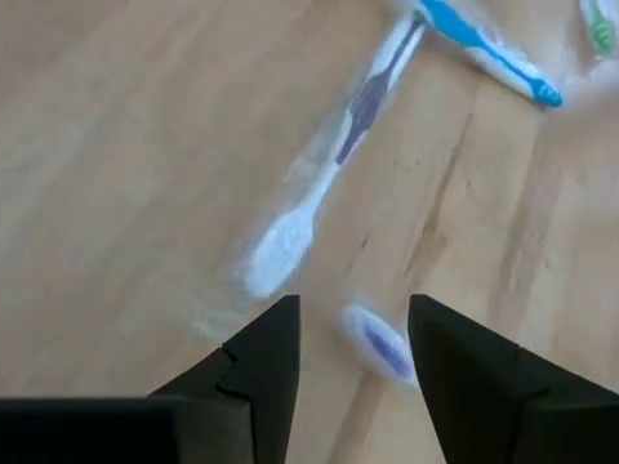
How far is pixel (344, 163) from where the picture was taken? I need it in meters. 0.168 m
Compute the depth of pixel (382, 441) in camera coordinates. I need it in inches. 5.8 in
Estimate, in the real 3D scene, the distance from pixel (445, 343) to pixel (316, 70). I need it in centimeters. 12.9 cm
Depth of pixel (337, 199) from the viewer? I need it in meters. 0.163 m
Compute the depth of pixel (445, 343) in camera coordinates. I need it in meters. 0.082 m
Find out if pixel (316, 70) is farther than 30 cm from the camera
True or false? false
